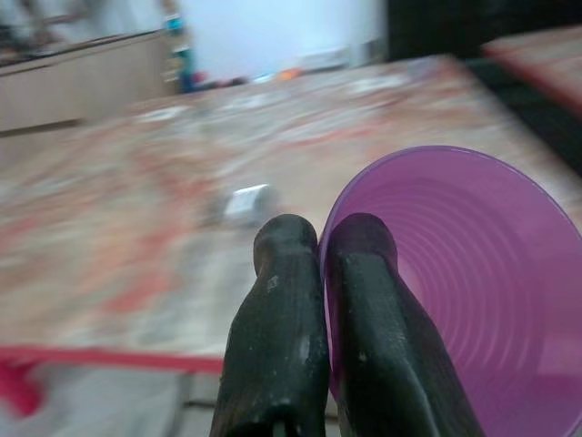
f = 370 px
| estimated depth of the translucent purple plastic cup at (464, 291) | 130 millimetres. |
| nearer of the point at (576, 293) and the point at (427, 299) | The point at (576, 293). |
| shallower of the point at (235, 99) and the point at (415, 171) | The point at (415, 171). |
